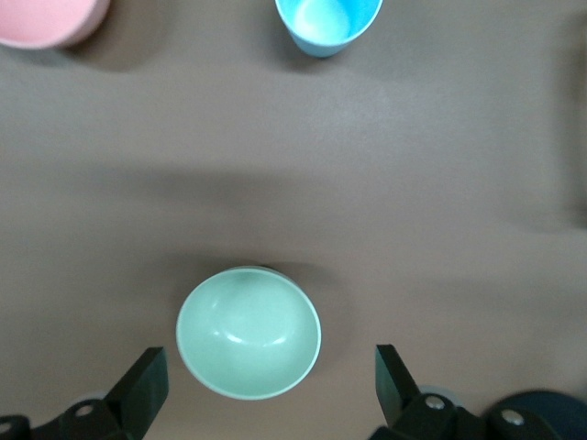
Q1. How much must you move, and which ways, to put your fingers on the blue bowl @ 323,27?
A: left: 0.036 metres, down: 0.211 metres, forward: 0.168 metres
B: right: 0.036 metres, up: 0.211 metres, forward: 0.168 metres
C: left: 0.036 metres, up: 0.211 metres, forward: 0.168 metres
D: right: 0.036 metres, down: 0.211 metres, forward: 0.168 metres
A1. B

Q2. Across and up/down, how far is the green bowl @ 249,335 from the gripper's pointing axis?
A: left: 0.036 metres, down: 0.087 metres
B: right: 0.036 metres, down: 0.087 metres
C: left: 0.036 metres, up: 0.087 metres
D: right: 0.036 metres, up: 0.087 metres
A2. A

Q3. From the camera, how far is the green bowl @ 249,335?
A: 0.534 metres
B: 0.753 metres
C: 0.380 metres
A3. C

